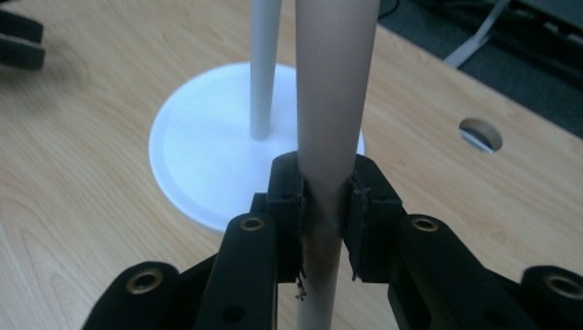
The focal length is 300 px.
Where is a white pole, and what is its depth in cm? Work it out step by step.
Location: (264, 74)
Endpoints: (250, 69), (273, 70)
Size in the image = √((273 - 250)² + (70 - 69)²) = 23 px
Real size ≈ 1.8 cm
Depth = focal length × real size / size in the image = 300 × 1.8 / 23 = 23.5 cm
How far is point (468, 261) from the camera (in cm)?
5.8
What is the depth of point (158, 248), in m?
0.240
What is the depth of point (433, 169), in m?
0.309
